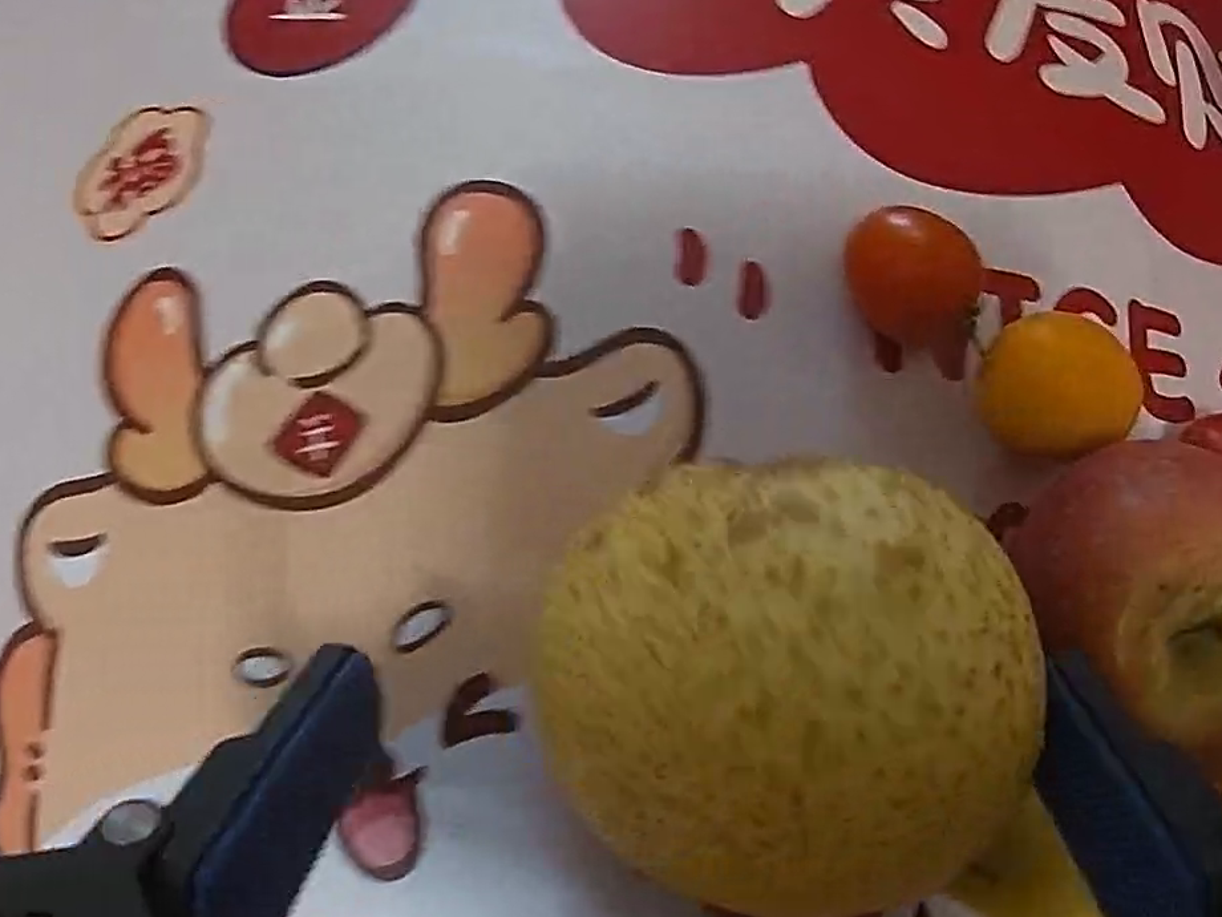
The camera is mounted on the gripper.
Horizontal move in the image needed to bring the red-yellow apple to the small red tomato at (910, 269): left.
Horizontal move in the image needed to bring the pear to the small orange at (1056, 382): right.
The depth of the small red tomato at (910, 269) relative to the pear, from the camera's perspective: farther.
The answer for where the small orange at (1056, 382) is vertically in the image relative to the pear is up.
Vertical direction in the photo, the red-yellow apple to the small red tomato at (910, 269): up.
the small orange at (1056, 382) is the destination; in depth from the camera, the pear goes farther
